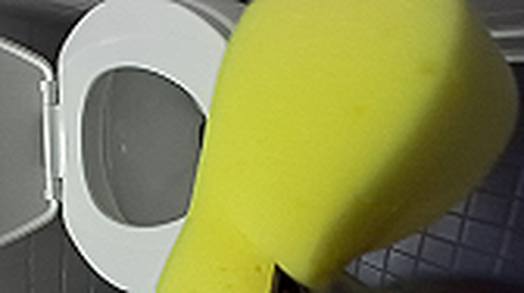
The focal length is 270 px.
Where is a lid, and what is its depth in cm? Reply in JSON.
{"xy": [29, 201], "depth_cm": 46.2}
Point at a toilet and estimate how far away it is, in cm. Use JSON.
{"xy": [101, 120], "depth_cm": 46.6}
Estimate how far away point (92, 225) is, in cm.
41.5
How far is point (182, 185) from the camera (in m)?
0.496
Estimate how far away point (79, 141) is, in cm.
44.1
